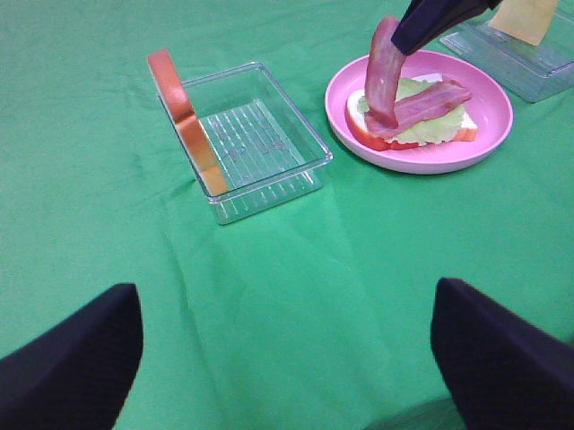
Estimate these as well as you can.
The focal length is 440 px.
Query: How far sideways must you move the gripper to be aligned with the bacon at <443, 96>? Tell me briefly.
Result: Roughly 0.19 meters to the right.
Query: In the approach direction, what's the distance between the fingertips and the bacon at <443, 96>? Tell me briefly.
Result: Estimated 0.41 meters.
